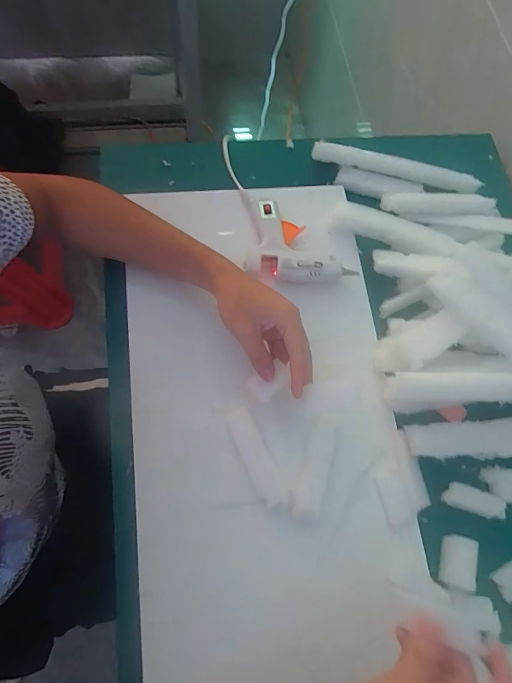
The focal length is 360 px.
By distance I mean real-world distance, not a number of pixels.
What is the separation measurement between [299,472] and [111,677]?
3.305ft

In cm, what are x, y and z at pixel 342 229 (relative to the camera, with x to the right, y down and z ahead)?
(11.4, -14.8, 47.0)

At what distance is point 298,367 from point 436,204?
322 millimetres

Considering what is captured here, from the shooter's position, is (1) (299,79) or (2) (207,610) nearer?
(2) (207,610)

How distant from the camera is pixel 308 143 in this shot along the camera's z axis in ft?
1.689

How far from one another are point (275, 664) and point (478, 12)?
128.1cm

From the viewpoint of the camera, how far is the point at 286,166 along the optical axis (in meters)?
0.517

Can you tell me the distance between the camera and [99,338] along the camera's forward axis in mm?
1208

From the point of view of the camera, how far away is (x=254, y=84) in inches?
58.50

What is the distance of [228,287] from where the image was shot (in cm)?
35.9

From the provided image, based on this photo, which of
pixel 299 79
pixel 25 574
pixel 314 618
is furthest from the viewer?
pixel 299 79

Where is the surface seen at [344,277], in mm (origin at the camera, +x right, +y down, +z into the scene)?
(111, -80, 448)

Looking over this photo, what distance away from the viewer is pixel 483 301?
0.403 metres

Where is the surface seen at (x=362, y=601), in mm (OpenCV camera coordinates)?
(107, 262, 360)

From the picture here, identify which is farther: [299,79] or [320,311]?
[299,79]

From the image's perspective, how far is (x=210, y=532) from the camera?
1.242 ft

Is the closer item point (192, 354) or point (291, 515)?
point (291, 515)

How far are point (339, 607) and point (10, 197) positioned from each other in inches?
20.32

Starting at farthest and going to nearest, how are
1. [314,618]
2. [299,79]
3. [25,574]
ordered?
[299,79], [25,574], [314,618]

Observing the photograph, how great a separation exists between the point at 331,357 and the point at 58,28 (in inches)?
65.34

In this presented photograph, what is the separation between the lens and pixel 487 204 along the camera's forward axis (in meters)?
0.489

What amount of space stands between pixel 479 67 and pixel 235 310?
3.656ft

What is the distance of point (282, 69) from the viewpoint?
4.872ft
